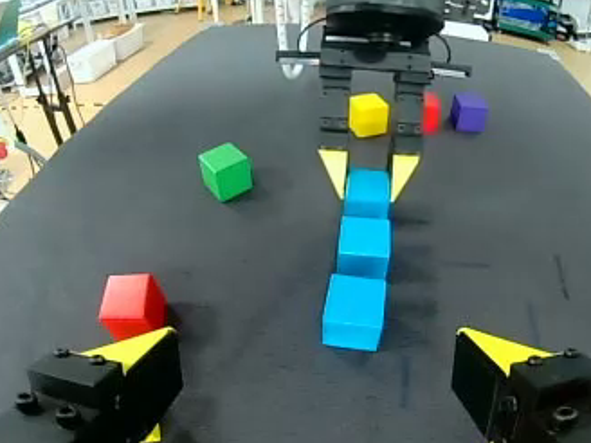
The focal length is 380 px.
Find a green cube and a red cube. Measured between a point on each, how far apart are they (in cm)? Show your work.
Green cube: at (224, 164), depth ≈ 27.9 cm
Red cube: at (132, 312), depth ≈ 17.7 cm
Difference across the image ≈ 9.1 cm
Depth difference = 27.9 - 17.7 = 10.2 cm
Distance = sqrt(difference across the image^2 + depth difference^2) = sqrt(9.1^2 + 10.2^2) = 13.7 cm
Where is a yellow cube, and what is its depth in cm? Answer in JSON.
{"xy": [368, 116], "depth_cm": 35.2}
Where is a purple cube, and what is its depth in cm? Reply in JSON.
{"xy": [469, 107], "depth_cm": 35.7}
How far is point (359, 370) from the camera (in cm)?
18.9
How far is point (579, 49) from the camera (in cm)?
324.1
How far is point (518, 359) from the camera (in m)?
0.077
